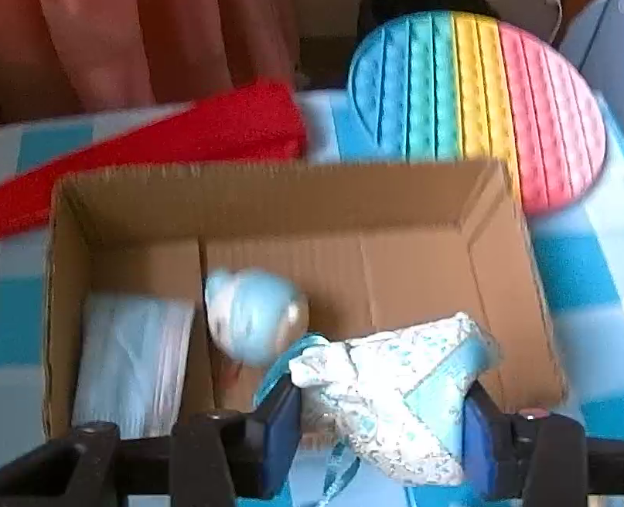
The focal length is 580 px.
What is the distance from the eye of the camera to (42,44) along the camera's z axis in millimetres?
457

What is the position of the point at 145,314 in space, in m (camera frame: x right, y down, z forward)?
(-0.082, 0.030, 0.275)

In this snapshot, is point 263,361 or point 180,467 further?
point 263,361

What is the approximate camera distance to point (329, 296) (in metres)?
0.314

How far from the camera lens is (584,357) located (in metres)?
0.308

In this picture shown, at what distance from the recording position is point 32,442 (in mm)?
270

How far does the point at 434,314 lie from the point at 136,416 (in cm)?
16.7

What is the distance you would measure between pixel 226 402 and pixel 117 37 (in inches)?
11.30

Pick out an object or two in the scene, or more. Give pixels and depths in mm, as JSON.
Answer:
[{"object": "red folded fan", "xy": [142, 142], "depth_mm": 346}, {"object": "cardboard box", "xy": [487, 229], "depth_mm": 305}, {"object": "blue-and-white patterned sachet", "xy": [399, 388], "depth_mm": 131}, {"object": "round blue plush toy", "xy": [250, 314], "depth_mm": 262}, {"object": "rainbow pop-it mat", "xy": [480, 105], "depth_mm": 386}, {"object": "folded blue face mask", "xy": [133, 360], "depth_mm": 256}]

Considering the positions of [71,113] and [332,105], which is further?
[71,113]

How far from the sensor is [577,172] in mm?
364

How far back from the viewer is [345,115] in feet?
1.260

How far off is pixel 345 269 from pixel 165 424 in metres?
0.132

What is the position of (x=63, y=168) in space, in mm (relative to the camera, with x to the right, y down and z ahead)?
(-157, -53, 337)

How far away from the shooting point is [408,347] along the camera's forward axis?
0.136 m

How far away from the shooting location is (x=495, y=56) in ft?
1.360

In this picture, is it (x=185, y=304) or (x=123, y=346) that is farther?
(x=185, y=304)

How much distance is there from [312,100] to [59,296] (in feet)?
0.733
